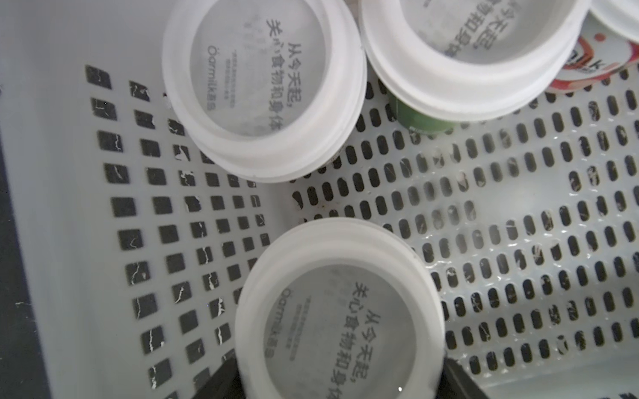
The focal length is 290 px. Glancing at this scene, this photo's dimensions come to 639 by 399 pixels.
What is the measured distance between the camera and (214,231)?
12.3 cm

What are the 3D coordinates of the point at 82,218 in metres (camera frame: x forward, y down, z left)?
(0.086, 0.005, 0.066)

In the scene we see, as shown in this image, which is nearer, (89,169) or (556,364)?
(89,169)

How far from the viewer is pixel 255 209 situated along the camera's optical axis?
6.10 inches

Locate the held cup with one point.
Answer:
(330, 280)

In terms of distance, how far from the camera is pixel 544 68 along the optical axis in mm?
84

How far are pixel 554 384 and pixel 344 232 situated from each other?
157 mm

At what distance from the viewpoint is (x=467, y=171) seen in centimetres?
15.6

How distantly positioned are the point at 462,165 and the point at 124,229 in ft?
0.51

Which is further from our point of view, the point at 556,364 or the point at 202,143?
the point at 556,364

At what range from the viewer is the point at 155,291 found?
0.315 feet

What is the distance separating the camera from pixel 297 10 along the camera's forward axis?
98 mm

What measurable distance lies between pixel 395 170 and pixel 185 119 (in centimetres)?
10.9

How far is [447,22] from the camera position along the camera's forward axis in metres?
0.09

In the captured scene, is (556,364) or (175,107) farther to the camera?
(556,364)

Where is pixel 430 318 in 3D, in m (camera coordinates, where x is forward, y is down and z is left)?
(0.080, 0.032, -0.032)

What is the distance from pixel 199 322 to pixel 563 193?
186 mm

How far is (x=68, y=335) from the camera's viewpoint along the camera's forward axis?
0.08 metres
